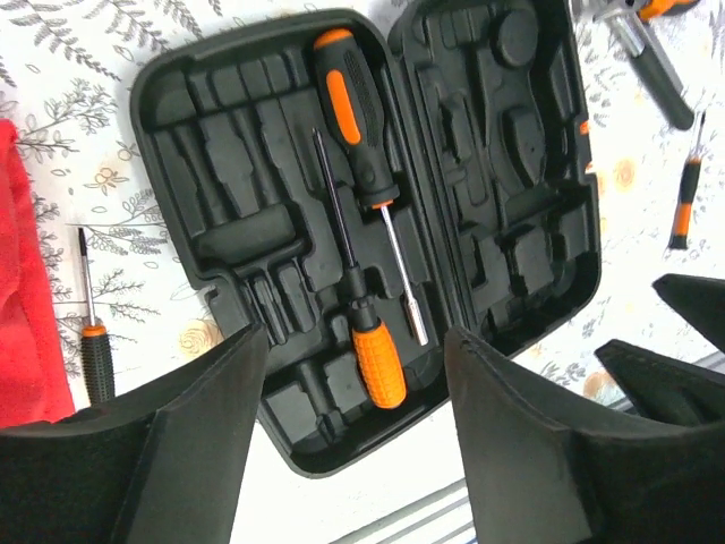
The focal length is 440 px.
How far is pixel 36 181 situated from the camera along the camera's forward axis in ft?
0.677

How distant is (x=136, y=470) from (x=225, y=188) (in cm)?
17.6

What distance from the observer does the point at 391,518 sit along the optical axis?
35.1cm

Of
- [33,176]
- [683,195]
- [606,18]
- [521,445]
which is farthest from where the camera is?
[683,195]

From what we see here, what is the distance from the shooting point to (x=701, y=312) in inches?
9.24

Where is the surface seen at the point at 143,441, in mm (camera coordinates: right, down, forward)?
(-36, 26, 70)

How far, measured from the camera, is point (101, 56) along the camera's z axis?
8.24 inches

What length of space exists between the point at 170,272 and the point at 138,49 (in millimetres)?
113

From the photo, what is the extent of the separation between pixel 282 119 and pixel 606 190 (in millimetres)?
317

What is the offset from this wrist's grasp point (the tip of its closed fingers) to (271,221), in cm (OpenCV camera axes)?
(-5.0, -5.1, 10.3)

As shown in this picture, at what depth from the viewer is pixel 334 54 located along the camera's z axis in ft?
0.752

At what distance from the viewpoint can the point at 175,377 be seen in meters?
0.096

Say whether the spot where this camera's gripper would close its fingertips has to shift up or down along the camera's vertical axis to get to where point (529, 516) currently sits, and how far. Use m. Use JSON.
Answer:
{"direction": "down", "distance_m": 0.025}

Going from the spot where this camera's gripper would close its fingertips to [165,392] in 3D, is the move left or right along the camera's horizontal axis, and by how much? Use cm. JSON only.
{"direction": "left", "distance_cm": 3.6}

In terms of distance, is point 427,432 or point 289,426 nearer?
point 289,426

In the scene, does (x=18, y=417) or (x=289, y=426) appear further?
(x=289, y=426)

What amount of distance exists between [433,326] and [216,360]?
0.222 meters

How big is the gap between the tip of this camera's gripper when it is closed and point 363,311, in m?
0.119

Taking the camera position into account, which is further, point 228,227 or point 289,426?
point 289,426

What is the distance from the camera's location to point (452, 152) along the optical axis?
0.938ft

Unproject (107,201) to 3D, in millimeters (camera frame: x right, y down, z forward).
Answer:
(-131, -39, 221)

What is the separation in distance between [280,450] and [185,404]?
0.617 feet

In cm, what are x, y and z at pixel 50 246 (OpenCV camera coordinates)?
(-15.4, -1.6, 21.3)

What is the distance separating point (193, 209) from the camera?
0.217 meters

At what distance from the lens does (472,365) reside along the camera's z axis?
4.72 inches

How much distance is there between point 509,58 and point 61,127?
0.270 meters

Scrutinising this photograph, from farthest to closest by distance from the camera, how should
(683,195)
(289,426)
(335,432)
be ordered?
(683,195) > (335,432) > (289,426)
